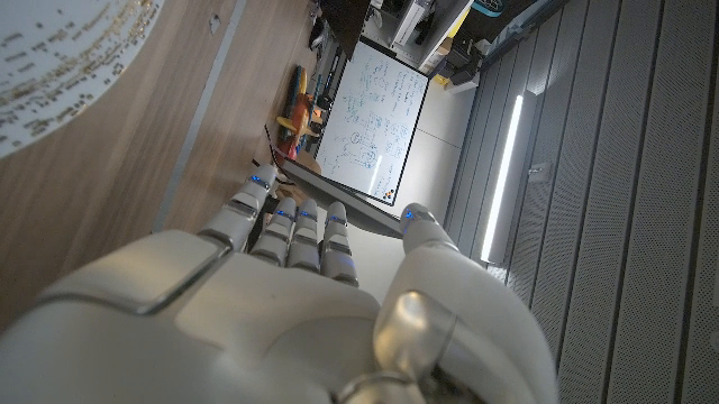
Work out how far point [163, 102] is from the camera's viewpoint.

From where the picture was taken, point [163, 102] is about 19.3 centimeters away.

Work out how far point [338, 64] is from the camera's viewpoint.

From where the picture was taken, point [338, 64] is about 201.1 centimeters away.

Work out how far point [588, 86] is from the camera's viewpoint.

From where the picture was taken, point [588, 86] is about 152.6 centimeters away.

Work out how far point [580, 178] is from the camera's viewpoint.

From where the picture was taken, point [580, 178] is about 142.6 centimeters away.

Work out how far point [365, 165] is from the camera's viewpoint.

From where the picture was taken, point [365, 165] is about 212.5 centimeters away.

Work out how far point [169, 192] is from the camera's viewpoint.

From where the picture was taken, point [169, 192] is about 24.0 centimeters away.

